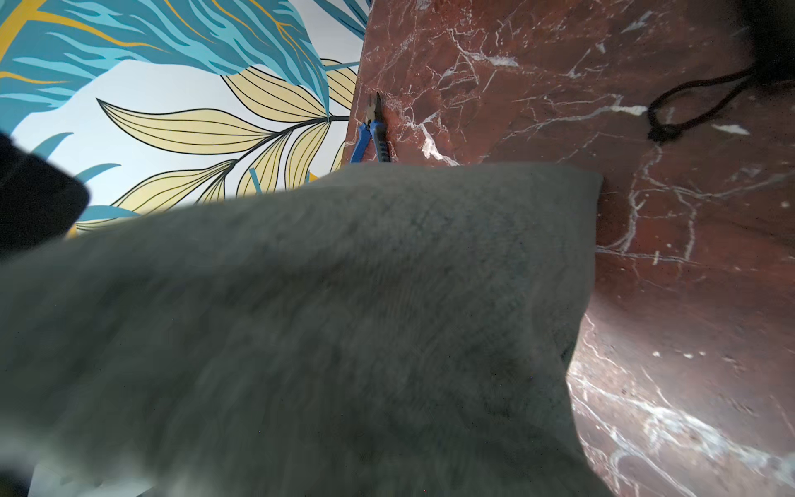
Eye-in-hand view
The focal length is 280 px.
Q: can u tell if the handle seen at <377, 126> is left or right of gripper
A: left
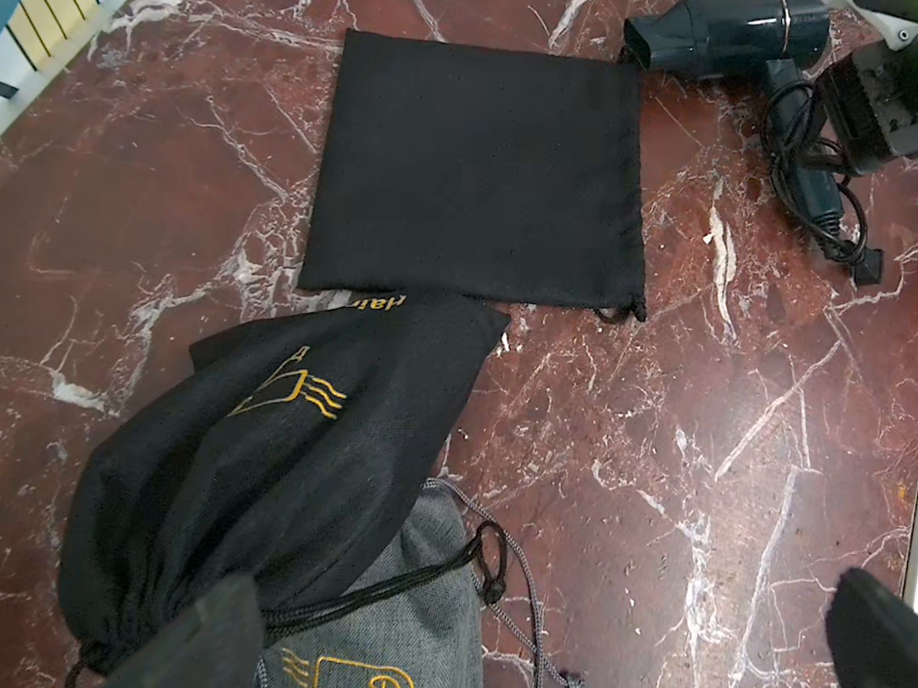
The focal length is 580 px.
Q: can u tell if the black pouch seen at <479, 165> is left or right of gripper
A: left
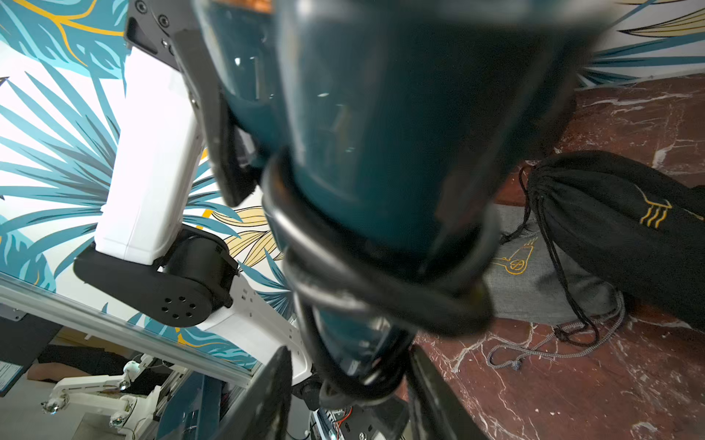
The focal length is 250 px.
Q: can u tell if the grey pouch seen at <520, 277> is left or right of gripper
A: right
